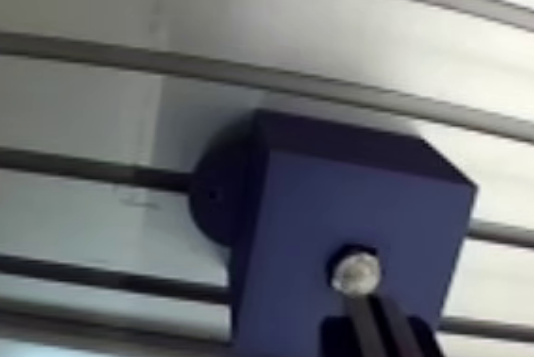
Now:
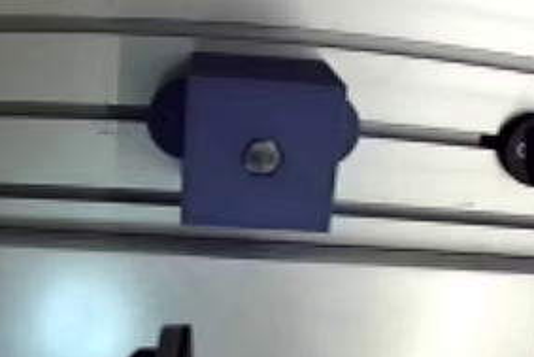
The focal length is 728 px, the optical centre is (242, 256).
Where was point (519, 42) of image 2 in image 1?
out of view
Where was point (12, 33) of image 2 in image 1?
[18, 57]
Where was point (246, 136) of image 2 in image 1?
[337, 241]
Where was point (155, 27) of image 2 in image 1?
[209, 70]
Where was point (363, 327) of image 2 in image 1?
out of view
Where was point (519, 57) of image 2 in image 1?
out of view
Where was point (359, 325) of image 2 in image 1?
out of view
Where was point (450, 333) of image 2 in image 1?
out of view
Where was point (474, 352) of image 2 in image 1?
out of view
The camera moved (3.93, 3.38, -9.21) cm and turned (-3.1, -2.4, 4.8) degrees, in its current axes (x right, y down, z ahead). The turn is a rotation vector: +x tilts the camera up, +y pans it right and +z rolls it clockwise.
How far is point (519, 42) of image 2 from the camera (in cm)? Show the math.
Same point in image 1: out of view, so can't triangulate
Depth by eye ~ 38.9 cm
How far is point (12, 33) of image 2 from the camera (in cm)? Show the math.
Same point in image 1: (18, 57)
Lens distortion: too large to triangulate
Depth by eye ~ 37.6 cm
